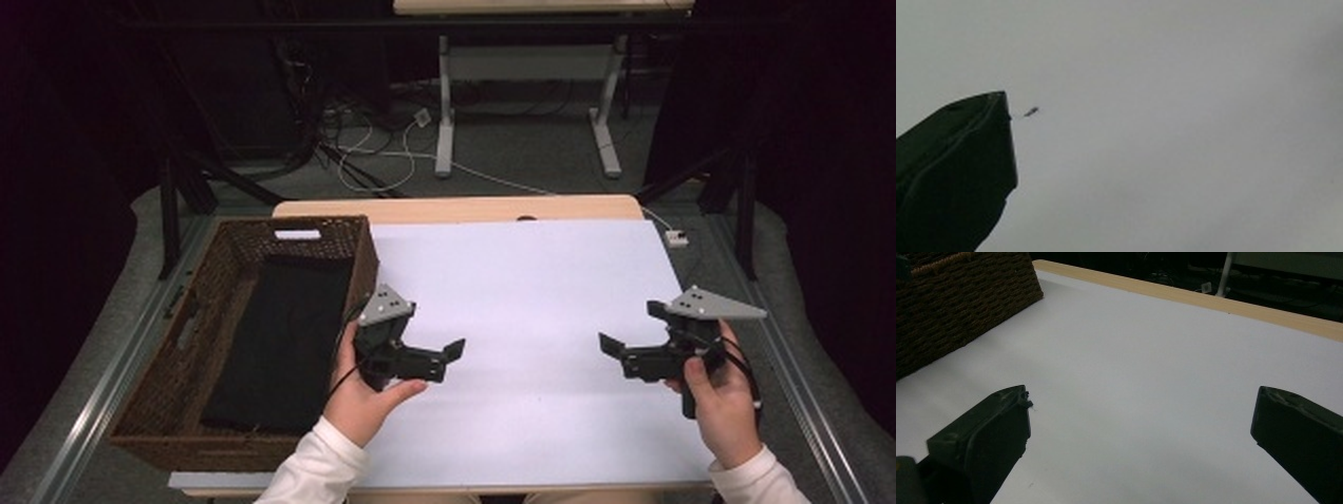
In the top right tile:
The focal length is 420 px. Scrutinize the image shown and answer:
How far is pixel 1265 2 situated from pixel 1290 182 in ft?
0.677

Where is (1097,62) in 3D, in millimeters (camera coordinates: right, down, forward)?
(-16, -50, 328)

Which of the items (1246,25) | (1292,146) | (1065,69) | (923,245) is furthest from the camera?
(1246,25)

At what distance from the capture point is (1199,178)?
26.5cm

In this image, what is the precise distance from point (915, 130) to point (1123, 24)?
293mm

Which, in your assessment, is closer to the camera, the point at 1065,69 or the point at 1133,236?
the point at 1133,236

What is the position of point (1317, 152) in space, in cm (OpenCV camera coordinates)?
(14.2, 1.9, 28.1)

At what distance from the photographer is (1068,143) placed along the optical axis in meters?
0.279

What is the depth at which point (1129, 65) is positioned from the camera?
0.326m

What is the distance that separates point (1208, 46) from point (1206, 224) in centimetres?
16.3

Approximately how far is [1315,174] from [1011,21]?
0.867 feet

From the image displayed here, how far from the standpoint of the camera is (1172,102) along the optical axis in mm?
304

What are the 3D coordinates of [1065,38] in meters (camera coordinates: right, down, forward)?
(-0.042, -0.070, 0.343)

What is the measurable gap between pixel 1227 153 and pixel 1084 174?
3.78 inches

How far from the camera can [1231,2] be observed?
38.6 centimetres

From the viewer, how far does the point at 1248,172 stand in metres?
0.268

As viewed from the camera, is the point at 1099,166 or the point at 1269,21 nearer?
the point at 1099,166

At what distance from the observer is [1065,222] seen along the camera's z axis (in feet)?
0.806

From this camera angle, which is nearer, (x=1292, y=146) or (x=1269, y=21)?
(x=1292, y=146)

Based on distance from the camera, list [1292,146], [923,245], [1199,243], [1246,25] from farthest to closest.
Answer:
1. [1246,25]
2. [1292,146]
3. [1199,243]
4. [923,245]

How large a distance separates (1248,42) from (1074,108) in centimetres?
16.5

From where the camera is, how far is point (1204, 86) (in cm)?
31.6

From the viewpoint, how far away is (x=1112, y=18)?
36.2 centimetres
